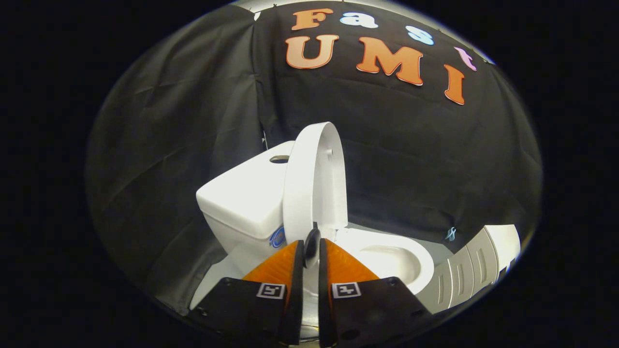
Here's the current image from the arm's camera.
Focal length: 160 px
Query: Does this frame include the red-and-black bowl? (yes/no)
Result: No.
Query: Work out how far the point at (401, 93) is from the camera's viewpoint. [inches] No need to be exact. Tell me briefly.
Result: The depth at the point at (401, 93) is 27 inches.
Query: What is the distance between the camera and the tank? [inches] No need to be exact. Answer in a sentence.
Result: The distance between the lens and the tank is 8 inches.
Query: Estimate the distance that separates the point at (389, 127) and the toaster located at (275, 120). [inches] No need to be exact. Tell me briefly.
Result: There isn't a toaster in this view.
